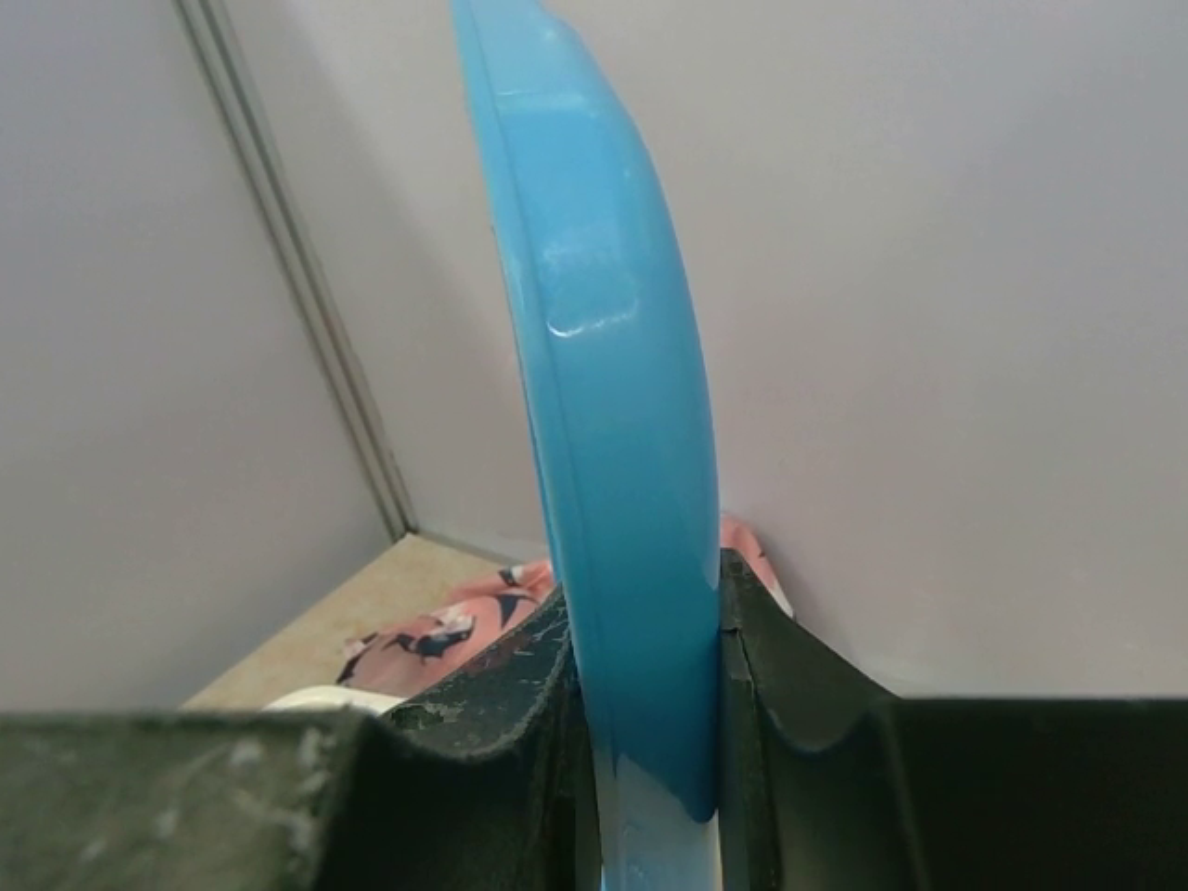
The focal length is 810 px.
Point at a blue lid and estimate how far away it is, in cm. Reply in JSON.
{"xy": [589, 249], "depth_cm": 8.8}
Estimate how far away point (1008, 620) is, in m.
0.638
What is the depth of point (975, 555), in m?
0.626
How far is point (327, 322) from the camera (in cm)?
89.6
